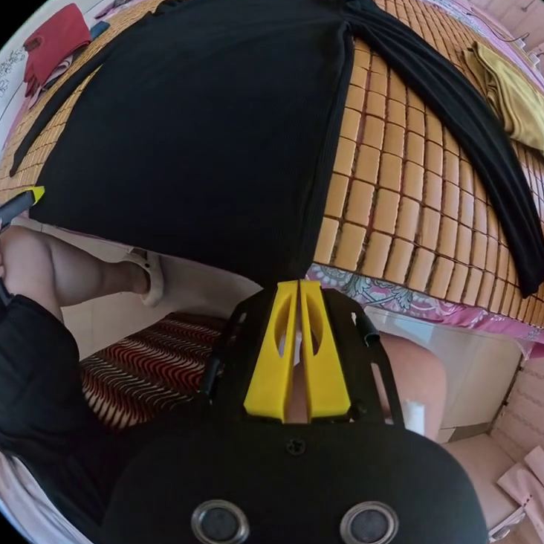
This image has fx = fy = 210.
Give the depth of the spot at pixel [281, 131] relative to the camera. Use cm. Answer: 16.4 centimeters
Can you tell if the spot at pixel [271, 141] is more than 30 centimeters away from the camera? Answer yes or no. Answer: No
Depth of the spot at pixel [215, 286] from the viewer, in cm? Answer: 73.7 centimeters
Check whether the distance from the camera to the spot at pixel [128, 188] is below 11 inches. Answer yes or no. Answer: Yes
